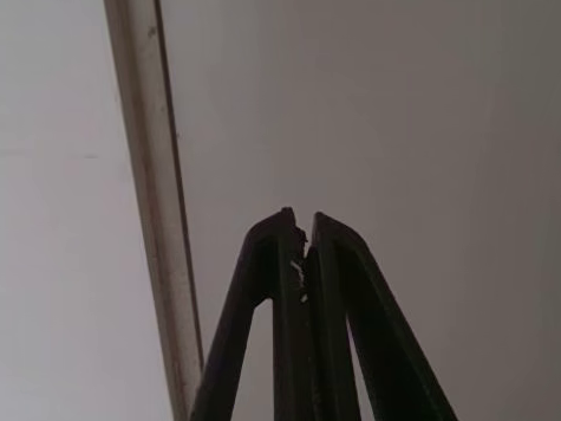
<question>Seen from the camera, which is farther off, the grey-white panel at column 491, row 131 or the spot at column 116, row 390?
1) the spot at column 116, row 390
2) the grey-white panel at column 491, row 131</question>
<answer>1)</answer>
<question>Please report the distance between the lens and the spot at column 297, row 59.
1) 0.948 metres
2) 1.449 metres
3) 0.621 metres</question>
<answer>3)</answer>
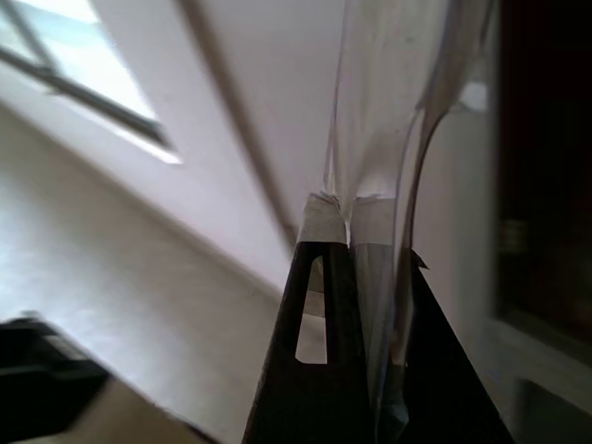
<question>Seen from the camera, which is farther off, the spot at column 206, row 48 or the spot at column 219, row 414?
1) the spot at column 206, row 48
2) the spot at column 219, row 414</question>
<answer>2)</answer>
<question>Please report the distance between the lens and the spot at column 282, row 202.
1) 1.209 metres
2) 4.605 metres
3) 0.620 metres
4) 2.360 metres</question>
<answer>1)</answer>
